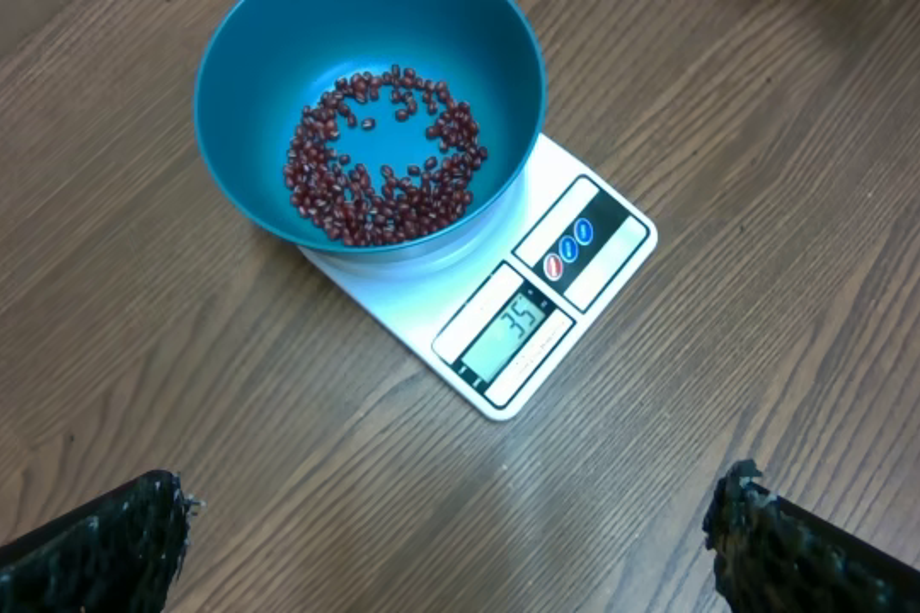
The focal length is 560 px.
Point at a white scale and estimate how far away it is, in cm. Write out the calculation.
Position in the image: (493, 303)
Edge pixels: (402, 340), (566, 153)
Size in pixels = √((566 - 402)² + (340 - 153)²) = 249 px
Physical size ≈ 15.0 cm
Depth = focal length · physical size / size in pixels = 560 · 15.0 / 249 = 33.7 cm
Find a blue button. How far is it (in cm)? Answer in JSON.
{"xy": [583, 229], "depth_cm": 32.7}
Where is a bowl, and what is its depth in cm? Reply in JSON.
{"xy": [288, 45], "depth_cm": 30.2}
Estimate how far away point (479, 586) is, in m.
0.298
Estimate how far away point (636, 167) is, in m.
0.356
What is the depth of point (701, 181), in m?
0.353
